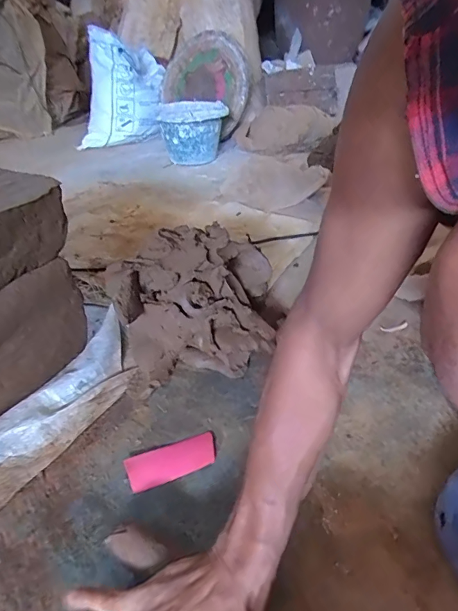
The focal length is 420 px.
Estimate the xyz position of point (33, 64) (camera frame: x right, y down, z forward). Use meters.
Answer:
(-0.799, -0.985, 1.723)

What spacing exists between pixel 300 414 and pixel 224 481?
0.532ft

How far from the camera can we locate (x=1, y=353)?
1.736ft

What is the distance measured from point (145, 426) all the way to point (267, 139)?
115.0 cm

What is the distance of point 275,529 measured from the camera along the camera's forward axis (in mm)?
354

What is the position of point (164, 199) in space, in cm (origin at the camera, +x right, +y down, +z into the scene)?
(-17.4, -28.4, 113.4)

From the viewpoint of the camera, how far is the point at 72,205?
3.596 feet

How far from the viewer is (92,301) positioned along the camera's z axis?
775 millimetres

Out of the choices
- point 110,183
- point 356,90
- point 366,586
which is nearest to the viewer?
point 356,90

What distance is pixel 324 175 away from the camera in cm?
100.7

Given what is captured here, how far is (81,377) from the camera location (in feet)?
1.952

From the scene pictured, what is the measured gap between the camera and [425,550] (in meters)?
0.418

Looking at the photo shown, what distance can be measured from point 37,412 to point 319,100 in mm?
1437

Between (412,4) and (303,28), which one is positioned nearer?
(412,4)

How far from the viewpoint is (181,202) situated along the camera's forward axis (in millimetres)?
1112

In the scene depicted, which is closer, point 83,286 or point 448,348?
point 448,348

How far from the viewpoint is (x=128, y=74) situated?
1503mm

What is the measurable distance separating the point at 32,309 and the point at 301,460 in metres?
0.385

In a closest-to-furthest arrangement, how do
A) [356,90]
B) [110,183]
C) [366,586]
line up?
[356,90], [366,586], [110,183]

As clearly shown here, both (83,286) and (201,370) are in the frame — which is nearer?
(201,370)

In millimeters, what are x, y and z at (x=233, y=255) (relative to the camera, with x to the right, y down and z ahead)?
(7, -74, 628)

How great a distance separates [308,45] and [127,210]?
1.076 meters

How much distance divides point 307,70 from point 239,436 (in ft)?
4.722
